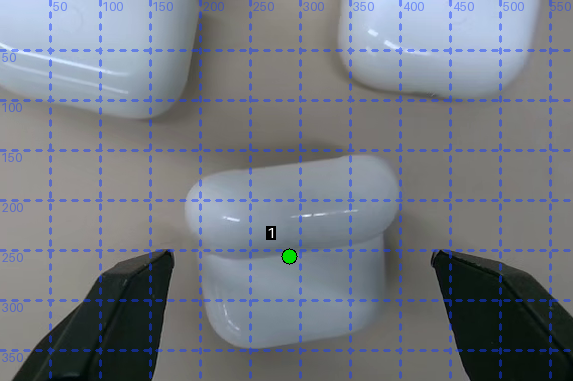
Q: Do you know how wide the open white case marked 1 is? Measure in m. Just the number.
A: 0.048
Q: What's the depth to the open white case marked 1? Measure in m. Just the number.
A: 0.100
